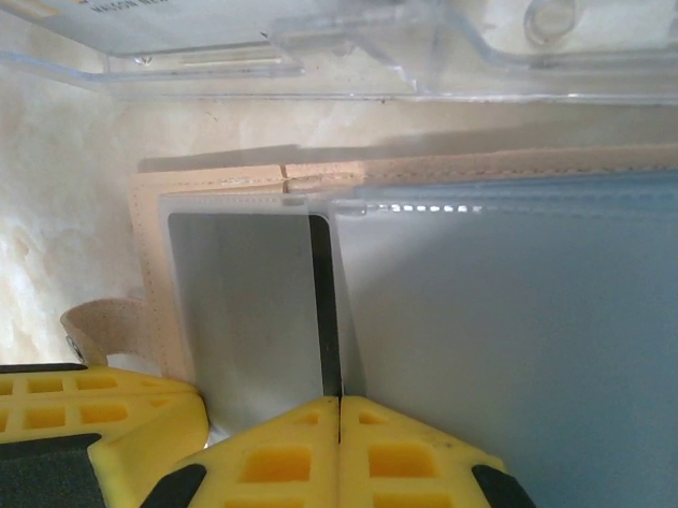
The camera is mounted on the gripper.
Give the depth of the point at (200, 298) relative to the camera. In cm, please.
11.6
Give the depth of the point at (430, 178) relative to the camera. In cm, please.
7.9
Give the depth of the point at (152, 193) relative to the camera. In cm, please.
12.3
